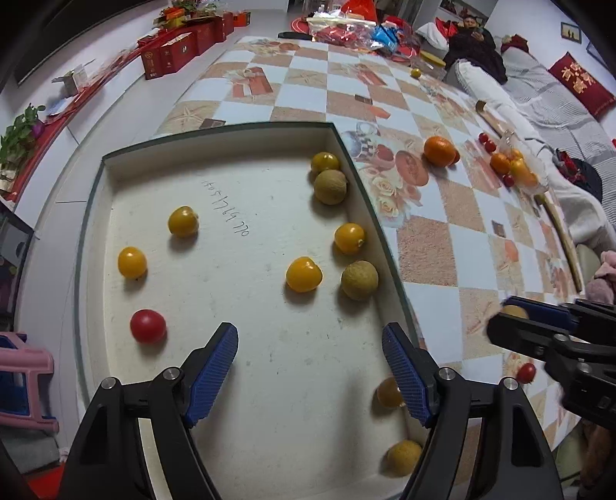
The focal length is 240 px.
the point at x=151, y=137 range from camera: 186 mm
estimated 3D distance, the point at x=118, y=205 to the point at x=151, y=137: 92 mm
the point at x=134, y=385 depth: 65 mm
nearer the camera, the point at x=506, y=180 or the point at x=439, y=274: The point at x=439, y=274
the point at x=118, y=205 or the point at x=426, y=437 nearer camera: The point at x=426, y=437
